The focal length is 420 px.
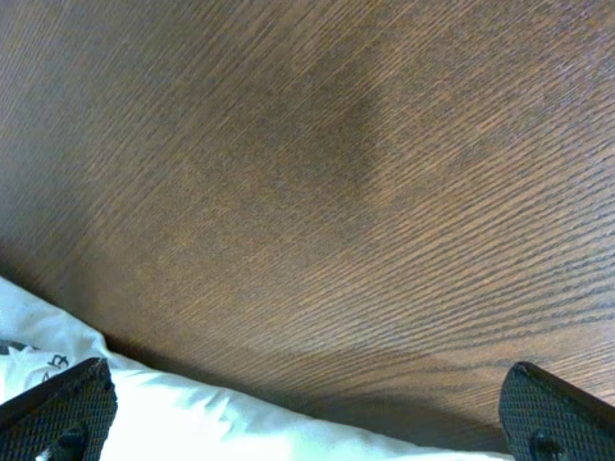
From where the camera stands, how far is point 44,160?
0.891 ft

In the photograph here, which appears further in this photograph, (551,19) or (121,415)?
(121,415)

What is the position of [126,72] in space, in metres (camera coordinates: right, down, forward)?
(-0.098, -0.086, 0.223)

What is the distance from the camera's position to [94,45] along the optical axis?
0.745 ft

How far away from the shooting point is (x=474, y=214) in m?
0.17

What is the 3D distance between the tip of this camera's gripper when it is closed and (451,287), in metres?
0.11

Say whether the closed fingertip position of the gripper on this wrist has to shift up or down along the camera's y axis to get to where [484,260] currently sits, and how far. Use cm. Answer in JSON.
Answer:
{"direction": "up", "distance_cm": 2.2}

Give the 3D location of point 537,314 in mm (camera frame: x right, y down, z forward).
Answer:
(94, 34, 169)

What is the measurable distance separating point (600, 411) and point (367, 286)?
132 mm

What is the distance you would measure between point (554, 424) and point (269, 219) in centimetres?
15.5

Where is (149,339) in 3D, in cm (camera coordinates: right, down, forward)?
(-10.6, 7.3, 27.7)

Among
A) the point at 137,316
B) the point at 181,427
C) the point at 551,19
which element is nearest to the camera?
the point at 551,19

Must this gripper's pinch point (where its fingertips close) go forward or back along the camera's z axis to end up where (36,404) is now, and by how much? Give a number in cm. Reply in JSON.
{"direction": "back", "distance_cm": 2.6}

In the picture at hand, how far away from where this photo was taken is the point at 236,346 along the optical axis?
0.24 metres

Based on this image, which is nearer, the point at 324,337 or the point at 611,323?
the point at 611,323

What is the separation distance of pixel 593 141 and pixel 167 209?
20.4cm

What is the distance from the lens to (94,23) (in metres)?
0.22

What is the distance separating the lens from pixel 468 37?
15.2 centimetres

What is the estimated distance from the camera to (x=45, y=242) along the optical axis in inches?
11.65

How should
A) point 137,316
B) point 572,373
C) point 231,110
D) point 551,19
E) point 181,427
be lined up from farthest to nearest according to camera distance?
point 137,316 → point 181,427 → point 231,110 → point 572,373 → point 551,19

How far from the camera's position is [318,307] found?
21.3 centimetres

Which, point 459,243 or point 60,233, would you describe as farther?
point 60,233

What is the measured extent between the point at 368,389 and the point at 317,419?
1.62 inches

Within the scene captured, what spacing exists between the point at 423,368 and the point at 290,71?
15.1cm

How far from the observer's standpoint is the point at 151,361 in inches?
11.13

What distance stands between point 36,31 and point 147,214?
0.13 meters

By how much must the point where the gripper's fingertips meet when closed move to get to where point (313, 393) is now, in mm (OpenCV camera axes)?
(3, 56, 136)
